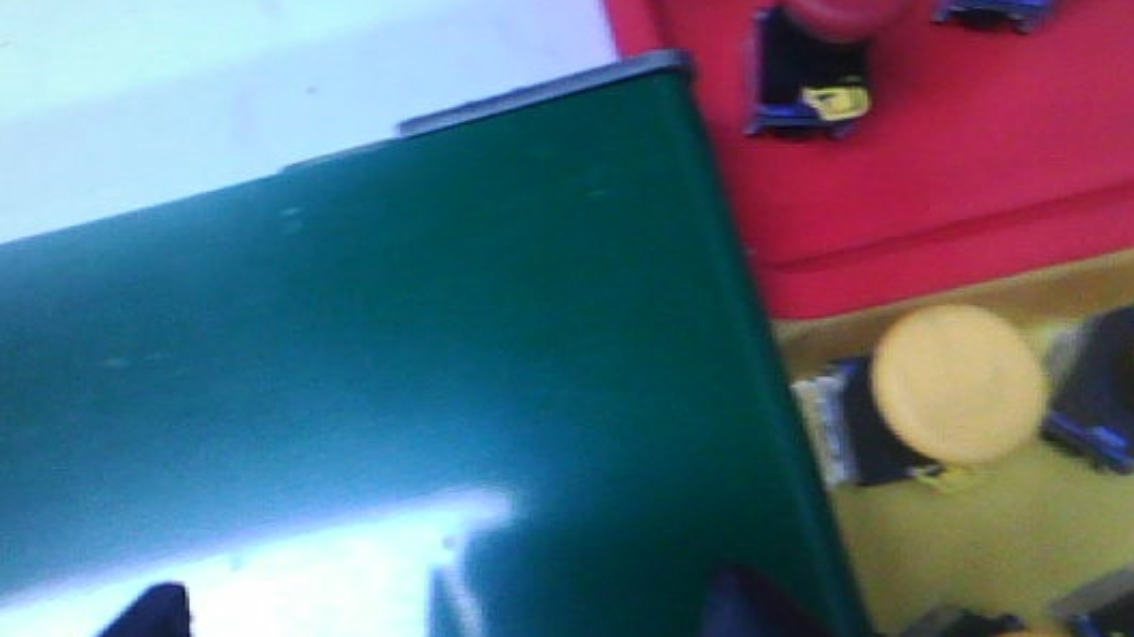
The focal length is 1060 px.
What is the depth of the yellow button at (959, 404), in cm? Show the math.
Physical size ≈ 3.7 cm
Endpoints: (959, 306), (959, 463)
Size in pixels = 463 - 306 = 157 px
Distance = focal length × physical size / size in pixels = 1060 × 3.7 / 157 = 25.0 cm
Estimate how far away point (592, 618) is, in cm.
25.4
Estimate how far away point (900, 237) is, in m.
0.33
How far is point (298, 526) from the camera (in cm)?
26.4
